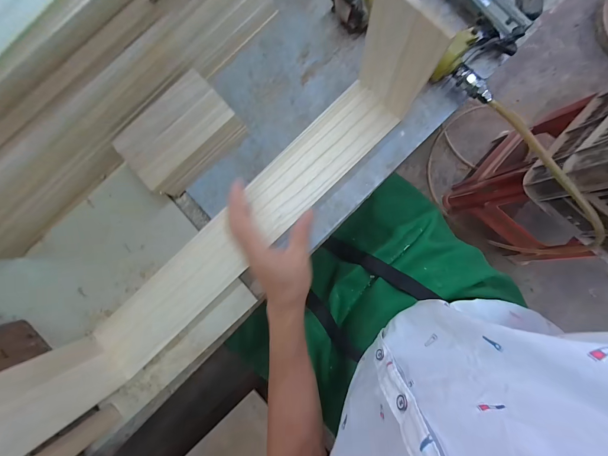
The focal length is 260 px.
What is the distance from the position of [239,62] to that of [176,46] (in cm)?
10.0

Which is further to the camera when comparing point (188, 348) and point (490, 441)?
point (188, 348)

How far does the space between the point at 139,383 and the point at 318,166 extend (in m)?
0.415

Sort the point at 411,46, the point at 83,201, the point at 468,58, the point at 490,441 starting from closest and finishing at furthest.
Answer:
the point at 490,441 → the point at 411,46 → the point at 468,58 → the point at 83,201

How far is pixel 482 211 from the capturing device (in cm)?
85.9

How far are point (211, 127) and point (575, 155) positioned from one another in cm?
58.9

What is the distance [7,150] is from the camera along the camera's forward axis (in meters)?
0.309

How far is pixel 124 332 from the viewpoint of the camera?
1.291 feet

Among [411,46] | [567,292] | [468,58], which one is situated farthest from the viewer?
[567,292]

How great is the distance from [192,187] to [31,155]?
190 millimetres

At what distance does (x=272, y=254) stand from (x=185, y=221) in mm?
202

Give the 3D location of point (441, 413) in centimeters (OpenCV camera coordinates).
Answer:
(10.2, 13.9, 19.7)

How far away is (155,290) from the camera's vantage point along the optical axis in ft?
1.307

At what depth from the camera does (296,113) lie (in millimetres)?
403

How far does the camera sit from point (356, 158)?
1.265 feet

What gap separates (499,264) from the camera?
3.306 ft

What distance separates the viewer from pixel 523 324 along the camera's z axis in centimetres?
31.9

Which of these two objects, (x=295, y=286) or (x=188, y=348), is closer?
(x=295, y=286)

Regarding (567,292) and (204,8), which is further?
(567,292)

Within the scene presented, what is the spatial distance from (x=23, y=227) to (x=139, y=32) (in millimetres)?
325

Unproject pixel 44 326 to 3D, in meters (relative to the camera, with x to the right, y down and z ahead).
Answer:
(-0.417, 0.158, 0.430)

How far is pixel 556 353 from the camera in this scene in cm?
17.5

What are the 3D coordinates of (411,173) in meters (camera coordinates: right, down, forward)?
(0.425, -0.217, 1.036)
